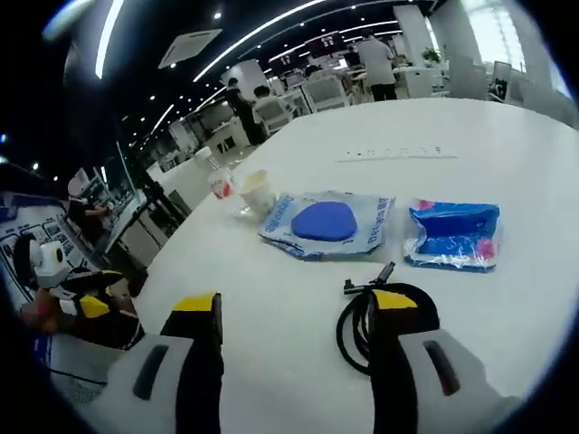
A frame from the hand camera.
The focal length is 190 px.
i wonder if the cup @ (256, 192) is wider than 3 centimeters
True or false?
True
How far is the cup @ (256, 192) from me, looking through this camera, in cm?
33.2
